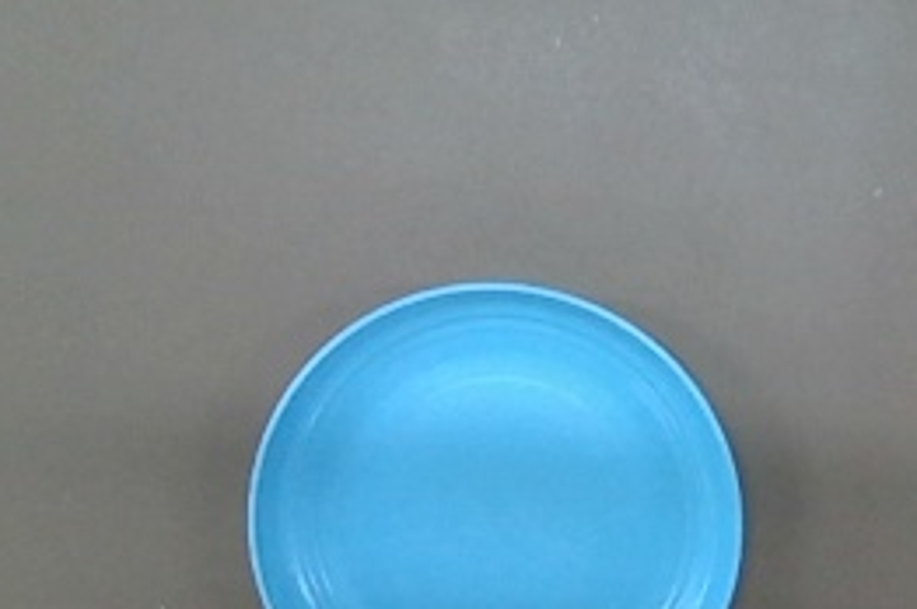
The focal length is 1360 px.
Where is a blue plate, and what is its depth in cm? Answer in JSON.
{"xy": [495, 491], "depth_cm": 56.0}
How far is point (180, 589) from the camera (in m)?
0.573
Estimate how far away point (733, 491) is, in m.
0.537
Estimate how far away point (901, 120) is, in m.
0.543
